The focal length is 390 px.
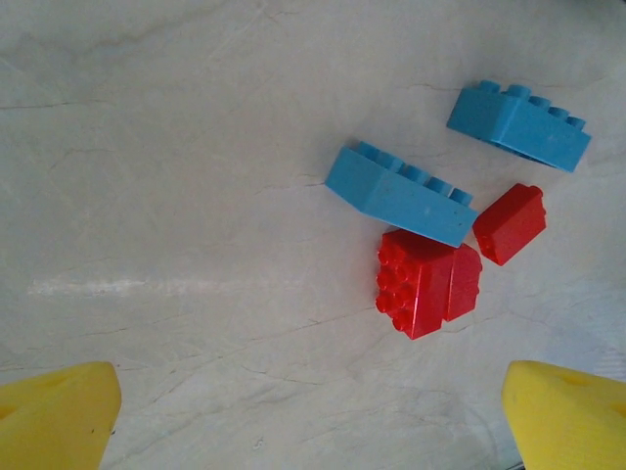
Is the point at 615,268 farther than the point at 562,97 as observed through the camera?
Yes

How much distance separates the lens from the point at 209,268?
16.5cm

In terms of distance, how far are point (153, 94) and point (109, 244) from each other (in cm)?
5.7

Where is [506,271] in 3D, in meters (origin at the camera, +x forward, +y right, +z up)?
(0.265, 0.138, -0.025)

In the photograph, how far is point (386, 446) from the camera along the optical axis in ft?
1.004

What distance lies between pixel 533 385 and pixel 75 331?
15.8 cm

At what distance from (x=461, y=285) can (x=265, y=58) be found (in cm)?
14.1

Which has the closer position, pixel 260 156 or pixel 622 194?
pixel 260 156

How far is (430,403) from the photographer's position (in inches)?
12.01

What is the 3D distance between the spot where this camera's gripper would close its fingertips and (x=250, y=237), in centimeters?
8.6

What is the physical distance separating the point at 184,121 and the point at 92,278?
69 millimetres

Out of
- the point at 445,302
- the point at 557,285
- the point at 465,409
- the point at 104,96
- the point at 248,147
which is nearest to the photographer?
the point at 104,96

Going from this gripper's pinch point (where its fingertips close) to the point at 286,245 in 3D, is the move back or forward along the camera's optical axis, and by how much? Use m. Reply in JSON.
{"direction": "forward", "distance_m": 0.084}

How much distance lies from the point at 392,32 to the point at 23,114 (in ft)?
0.436

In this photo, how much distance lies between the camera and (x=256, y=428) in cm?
22.7

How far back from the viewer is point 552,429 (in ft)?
0.249

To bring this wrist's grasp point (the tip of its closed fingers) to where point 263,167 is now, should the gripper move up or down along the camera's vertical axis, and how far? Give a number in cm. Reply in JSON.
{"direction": "up", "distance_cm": 6.3}

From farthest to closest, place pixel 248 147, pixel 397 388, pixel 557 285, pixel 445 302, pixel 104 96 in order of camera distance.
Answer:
1. pixel 557 285
2. pixel 397 388
3. pixel 445 302
4. pixel 248 147
5. pixel 104 96

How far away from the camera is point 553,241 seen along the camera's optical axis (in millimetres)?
273

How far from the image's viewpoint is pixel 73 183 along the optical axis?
12.8 cm

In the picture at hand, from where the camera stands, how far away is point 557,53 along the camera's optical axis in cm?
19.4

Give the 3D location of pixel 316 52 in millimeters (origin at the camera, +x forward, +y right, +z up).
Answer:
(143, 3, 69)

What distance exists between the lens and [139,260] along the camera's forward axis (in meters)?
0.150

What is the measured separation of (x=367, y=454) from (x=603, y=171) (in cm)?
26.9

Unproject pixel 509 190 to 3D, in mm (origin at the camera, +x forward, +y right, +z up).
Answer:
(226, 120, 27)

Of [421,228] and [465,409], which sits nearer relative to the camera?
[421,228]

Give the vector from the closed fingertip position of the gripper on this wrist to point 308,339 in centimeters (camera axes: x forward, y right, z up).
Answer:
(11.8, 0.0, -2.1)
